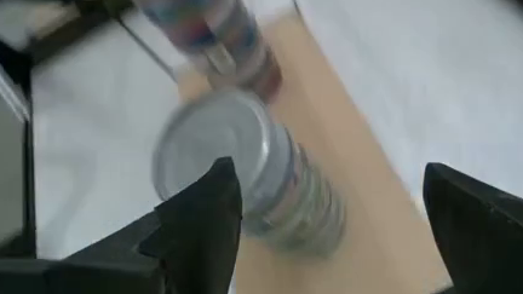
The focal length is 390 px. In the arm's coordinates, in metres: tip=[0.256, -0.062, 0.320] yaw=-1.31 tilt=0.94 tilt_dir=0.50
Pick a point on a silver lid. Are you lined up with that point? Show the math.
Silver lid: pixel (223, 126)
Going straight down, the gripper lands at: (409, 291)
Gap right in the image ≈ -0.088 m
Gap up in the image ≈ 0.075 m
Image right, in the arm's axes = (cos(yaw), sin(yaw)) = (cos(-1.31), sin(-1.31)) = (0.258, -0.966)
Image up, in the arm's axes = (-sin(yaw), cos(yaw)) = (0.966, 0.258)
Move = gap right × image right + gap up × image up = -0.088 × (0.258, -0.966) + 0.075 × (0.966, 0.258) = (0.050, 0.104) m
Goal = tip + move = (0.256, -0.062) + (0.050, 0.104) = (0.306, 0.042) m
Length of the move = √(0.050² + 0.104²) = 0.115 m
Lined up (within 0.02 m)? 0.115 ≥ 0.02, so no
